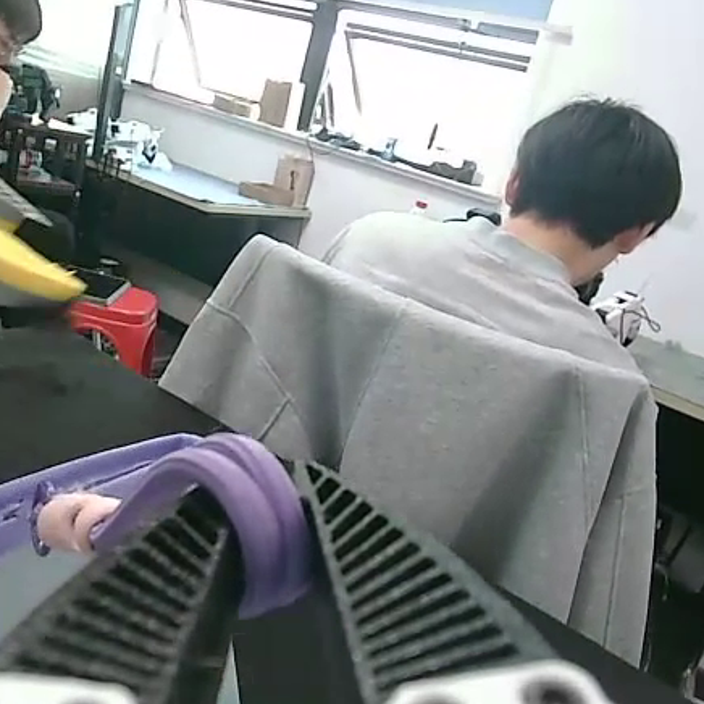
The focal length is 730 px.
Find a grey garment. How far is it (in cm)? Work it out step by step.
Position in the image: (507, 444)
Opposite edges: (222, 281), (652, 527)
Size in the image = √((652 − 222)² + (527 − 281)²) = 495 px
Physical size ≈ 57.6 cm
Distance = focal length × physical size / size in the image = 730 × 57.6 / 495 = 84.9 cm
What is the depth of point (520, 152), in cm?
98.0
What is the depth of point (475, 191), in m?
2.205
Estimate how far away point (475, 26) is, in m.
2.192
